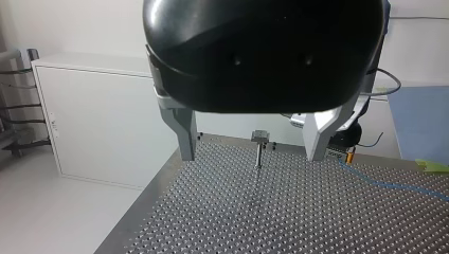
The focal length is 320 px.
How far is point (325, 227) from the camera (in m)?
0.684
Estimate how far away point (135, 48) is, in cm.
172.0
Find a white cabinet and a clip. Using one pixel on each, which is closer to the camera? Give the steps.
White cabinet: at (100, 127), depth ≈ 173.4 cm
Clip: at (259, 143), depth ≈ 80.8 cm
Comparison: 80.8 < 173.4
Closer to the camera: clip
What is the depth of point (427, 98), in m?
1.226
